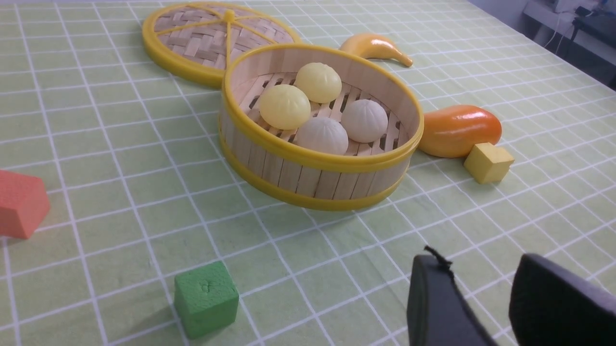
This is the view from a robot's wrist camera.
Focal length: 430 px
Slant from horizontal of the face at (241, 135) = 86 degrees
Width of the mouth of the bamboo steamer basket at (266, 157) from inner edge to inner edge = 21.3 cm
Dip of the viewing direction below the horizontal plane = 40 degrees
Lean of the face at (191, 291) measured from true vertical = 89 degrees
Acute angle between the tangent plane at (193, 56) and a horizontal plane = 10 degrees
